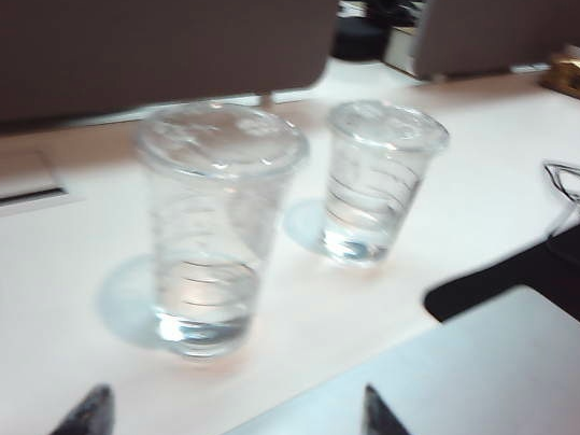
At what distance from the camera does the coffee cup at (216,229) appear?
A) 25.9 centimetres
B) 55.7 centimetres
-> A
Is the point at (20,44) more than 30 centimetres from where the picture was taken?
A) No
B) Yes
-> B
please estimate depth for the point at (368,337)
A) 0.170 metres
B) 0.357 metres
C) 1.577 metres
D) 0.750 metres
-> B
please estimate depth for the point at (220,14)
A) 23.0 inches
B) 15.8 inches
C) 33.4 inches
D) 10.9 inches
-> A
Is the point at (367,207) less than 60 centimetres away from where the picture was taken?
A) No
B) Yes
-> B
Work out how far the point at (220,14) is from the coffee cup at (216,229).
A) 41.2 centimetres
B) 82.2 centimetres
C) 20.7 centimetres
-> A
